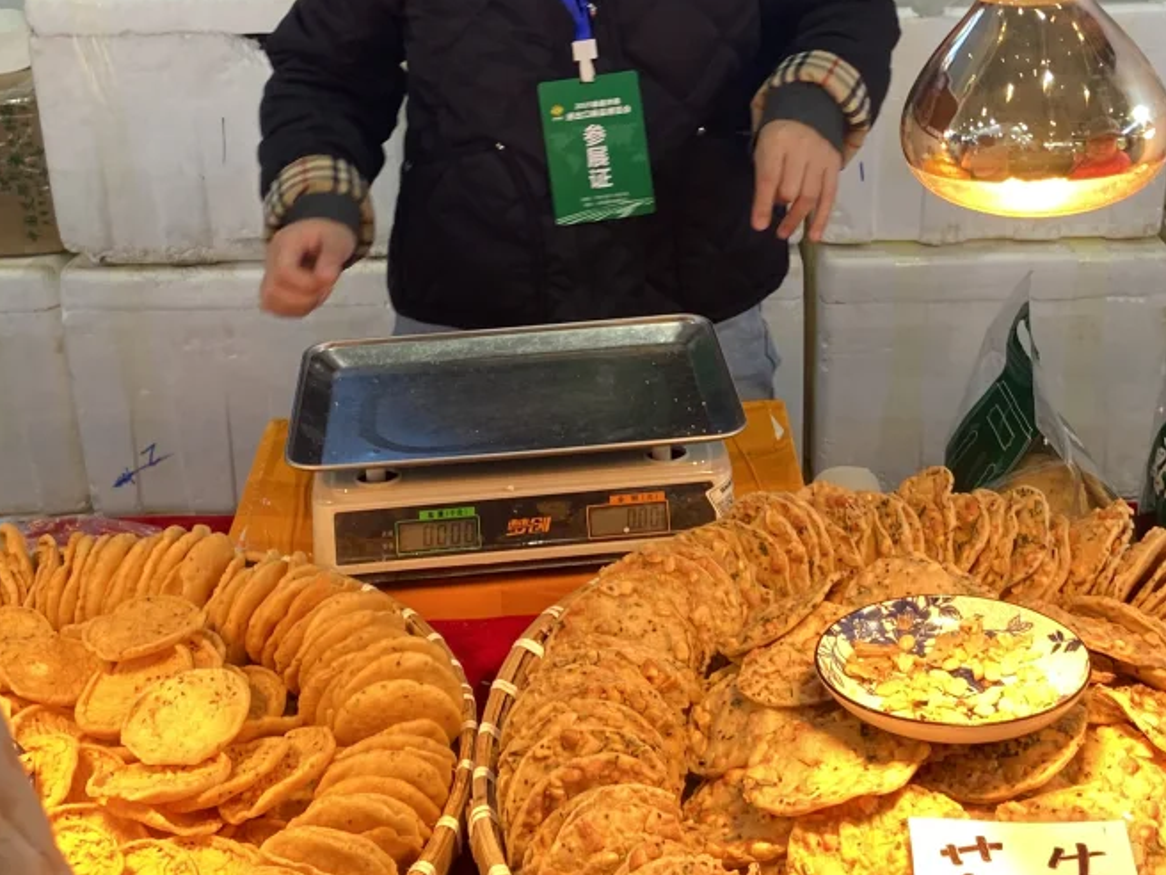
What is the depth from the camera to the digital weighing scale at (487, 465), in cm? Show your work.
Edge pixels: (287, 453), (744, 420)
True size across the view ≈ 36.3 cm
Apparent size = √((744 − 287)² + (453 − 420)²) = 458 px
Focal length ≈ 1920 px
Distance = focal length × true size ÷ apparent size = 1920 × 36.3 ÷ 458 = 152.2 cm
